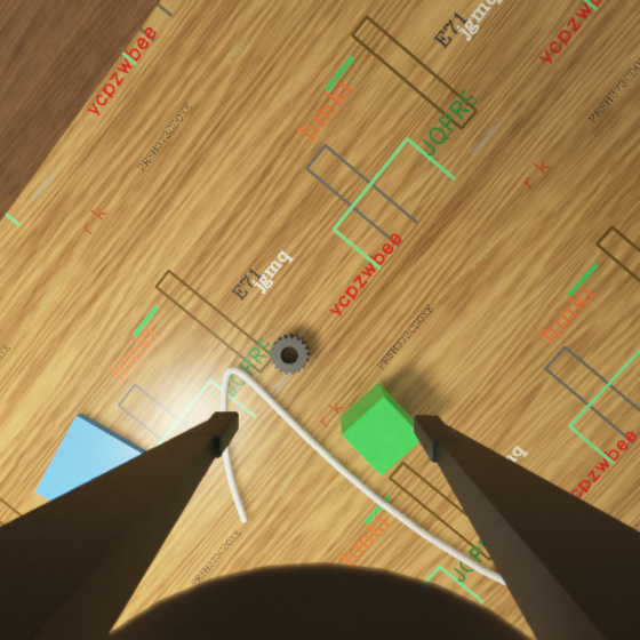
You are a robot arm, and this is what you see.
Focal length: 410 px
Does the gap between the lens and the gear at (285,361) exceed 70 cm? (Y/N)
=> N
Can you tell how far the tile at (85,456) is from the camera (centimeters)? Number only.
=> 35.8
What distance separates pixel (622,204) from the camera (centimeters)? Number only.
=> 33.3
how far is the tile at (85,456) from the gear at (285,361) in real life
Use centimeters. Number only.
=> 19.5
